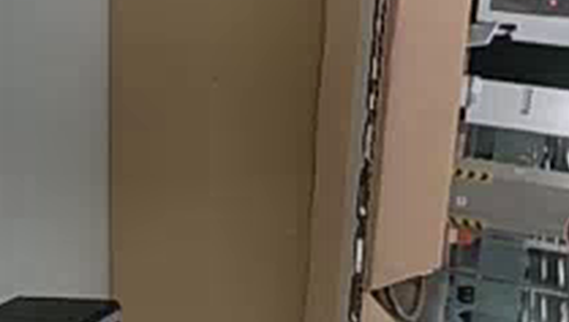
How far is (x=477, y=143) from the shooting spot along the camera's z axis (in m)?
7.608

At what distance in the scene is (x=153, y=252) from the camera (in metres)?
0.311

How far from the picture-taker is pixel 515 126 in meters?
7.417

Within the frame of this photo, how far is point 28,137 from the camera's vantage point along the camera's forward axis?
265mm

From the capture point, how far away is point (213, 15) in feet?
0.891

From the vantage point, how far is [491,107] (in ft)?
23.960

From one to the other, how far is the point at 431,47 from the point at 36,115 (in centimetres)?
21.4

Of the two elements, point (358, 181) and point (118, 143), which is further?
point (118, 143)

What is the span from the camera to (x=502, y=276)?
23.679 ft

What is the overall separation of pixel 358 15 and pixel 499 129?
25.649 feet

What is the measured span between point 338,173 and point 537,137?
8.111 m

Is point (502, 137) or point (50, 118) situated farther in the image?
point (502, 137)

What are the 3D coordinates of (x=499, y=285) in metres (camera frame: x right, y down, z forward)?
(2.721, 1.585, 7.271)

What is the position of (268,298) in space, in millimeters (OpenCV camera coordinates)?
(-6, 64, 289)

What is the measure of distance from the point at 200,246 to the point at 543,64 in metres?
7.760

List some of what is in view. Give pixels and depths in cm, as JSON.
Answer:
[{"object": "cardboard box", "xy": [213, 178], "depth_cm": 28.8}]

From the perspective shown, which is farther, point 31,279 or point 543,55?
point 543,55

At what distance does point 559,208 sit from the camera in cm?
660.3
